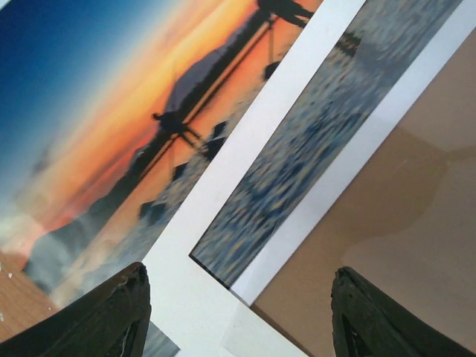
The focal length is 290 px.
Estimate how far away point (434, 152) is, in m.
0.17
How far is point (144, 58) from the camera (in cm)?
23.3
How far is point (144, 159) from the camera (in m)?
0.22
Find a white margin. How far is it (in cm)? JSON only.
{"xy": [460, 24], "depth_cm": 17.9}
